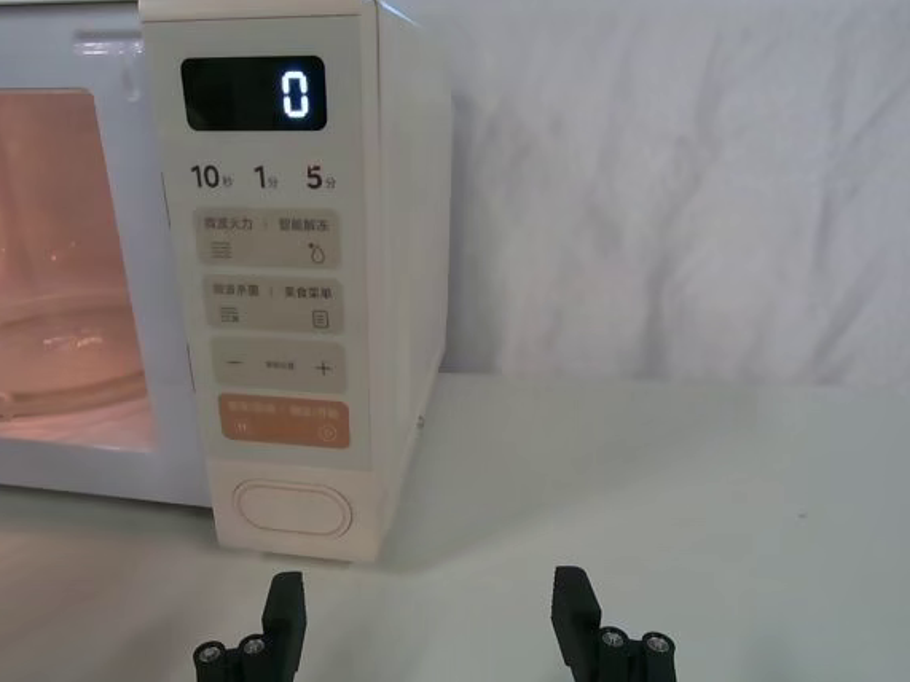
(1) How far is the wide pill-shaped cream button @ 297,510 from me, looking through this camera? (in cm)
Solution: 29
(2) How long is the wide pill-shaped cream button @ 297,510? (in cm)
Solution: 6
